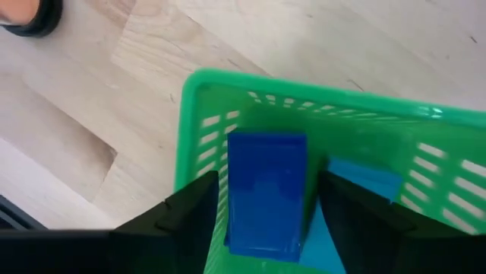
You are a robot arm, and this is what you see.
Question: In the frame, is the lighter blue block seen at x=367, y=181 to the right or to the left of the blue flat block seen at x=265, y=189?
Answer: Right

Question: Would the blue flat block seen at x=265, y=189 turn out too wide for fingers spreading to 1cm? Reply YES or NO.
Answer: YES

